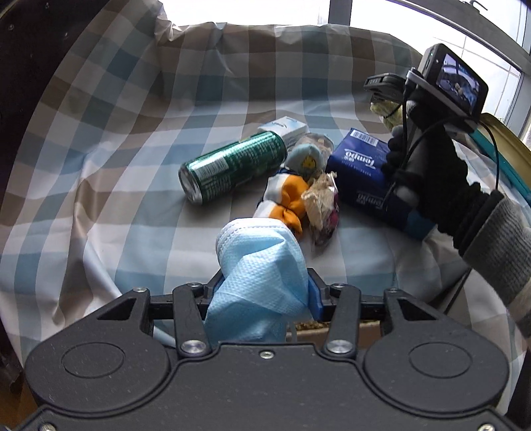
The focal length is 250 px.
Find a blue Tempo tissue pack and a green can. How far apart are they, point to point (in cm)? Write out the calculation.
Blue Tempo tissue pack: pixel (368, 176), depth ≈ 26.8 cm
Green can: pixel (232, 164), depth ≈ 28.7 cm
Offset in the image plane ≈ 15.9 cm
Depth offset = 28.7 − 26.8 = 1.9 cm
Distance = √(offset in the image plane² + depth offset²) = √(15.9² + 1.9²) = 16.0 cm
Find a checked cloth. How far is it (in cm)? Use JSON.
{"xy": [133, 186], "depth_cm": 32.3}
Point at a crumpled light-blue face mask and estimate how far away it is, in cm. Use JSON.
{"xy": [262, 265], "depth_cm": 10.8}
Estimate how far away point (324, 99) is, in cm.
52.4
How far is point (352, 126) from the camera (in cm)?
46.9
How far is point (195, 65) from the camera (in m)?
0.470
